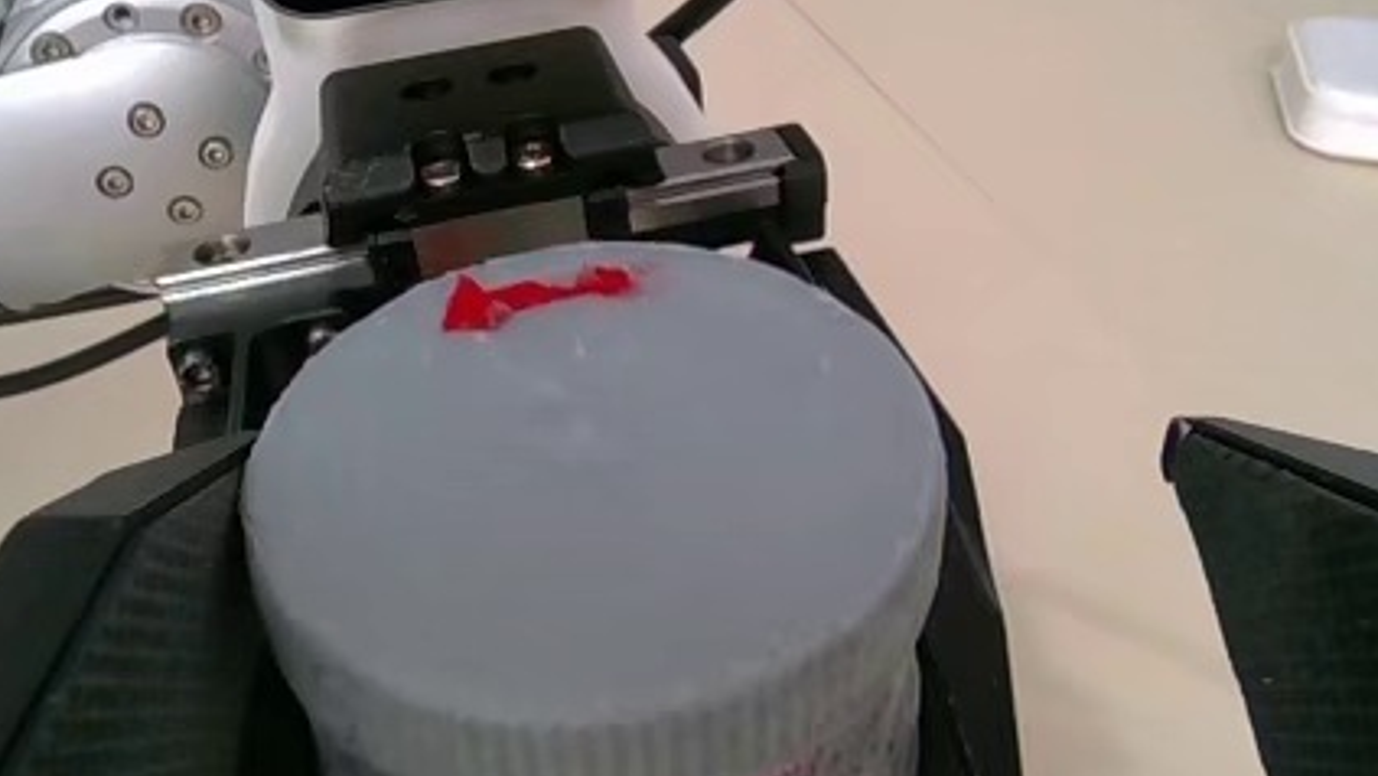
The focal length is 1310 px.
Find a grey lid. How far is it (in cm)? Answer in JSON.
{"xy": [601, 552], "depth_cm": 8.2}
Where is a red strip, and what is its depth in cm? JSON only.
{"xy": [477, 308], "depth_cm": 10.3}
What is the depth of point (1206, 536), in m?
0.10
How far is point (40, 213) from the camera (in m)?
0.22
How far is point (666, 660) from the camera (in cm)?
7.6
